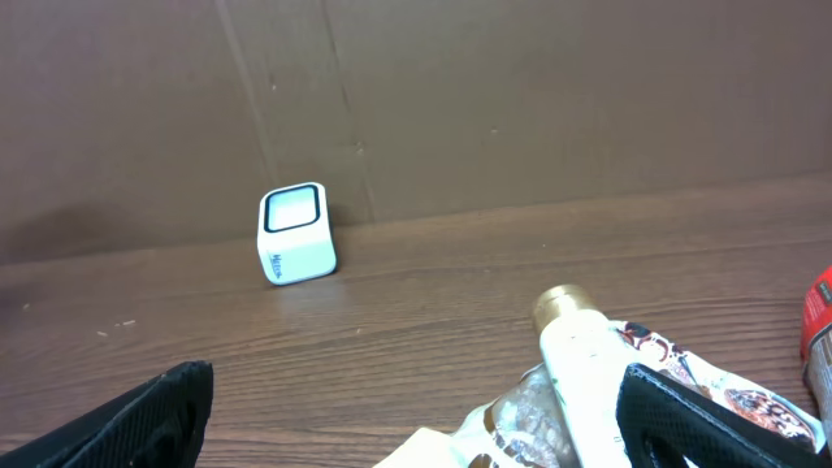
Rotate this picture by 180°. Which side is the tube on relative to the scanner, right or left?
Left.
Does the tube miss out on being the more distant of it and the scanner from the lens?
Yes.
In standard image coordinates, where y grows downward, which of the tube or the scanner has the larger y value?
The tube.
Sweeping a vertical line from the image's left edge toward its right, would it reach the scanner before the tube?
Yes.
